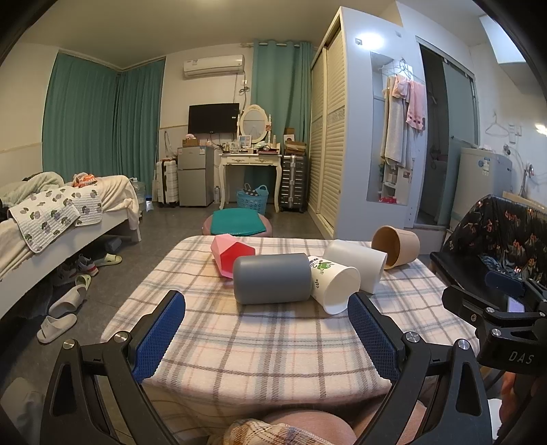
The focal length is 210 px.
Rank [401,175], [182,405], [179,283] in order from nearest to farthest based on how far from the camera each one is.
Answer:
[182,405] < [179,283] < [401,175]

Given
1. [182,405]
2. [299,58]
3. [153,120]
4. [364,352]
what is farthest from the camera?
[153,120]

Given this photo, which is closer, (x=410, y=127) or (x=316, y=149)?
(x=410, y=127)

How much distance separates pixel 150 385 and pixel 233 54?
11.017ft

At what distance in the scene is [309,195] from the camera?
2653 mm

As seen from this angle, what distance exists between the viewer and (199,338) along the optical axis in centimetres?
22.7

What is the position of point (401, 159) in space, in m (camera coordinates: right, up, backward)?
(0.961, 0.531, -1.197)

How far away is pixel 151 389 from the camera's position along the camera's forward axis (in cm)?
16.1

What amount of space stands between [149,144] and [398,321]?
365.2 cm

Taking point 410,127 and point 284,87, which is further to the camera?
point 284,87

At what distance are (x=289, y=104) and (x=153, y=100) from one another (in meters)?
2.157

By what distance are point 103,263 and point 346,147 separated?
193.0cm

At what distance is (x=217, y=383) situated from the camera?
0.559 feet

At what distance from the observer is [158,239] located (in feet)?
5.604

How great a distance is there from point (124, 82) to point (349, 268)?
13.984ft

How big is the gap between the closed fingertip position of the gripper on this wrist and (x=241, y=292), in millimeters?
144

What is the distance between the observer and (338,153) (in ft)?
4.869

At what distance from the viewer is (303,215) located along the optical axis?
2.527m

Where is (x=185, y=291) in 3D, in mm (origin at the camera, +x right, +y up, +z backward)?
(-130, -92, -313)

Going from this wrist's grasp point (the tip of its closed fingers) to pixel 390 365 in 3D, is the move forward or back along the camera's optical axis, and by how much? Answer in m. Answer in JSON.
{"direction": "back", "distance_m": 0.073}

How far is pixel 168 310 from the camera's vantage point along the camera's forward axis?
8.7 cm

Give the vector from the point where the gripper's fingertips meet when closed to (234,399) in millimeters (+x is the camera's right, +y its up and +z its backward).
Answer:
(-30, -127, -28)

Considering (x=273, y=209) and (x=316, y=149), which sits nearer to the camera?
(x=316, y=149)

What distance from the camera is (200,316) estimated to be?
26.6cm

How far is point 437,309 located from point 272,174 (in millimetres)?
2595

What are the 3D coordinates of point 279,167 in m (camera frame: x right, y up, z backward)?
(0.167, 0.792, -2.410)

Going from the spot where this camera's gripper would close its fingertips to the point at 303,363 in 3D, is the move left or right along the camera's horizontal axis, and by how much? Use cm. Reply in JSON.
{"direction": "right", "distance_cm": 4.2}
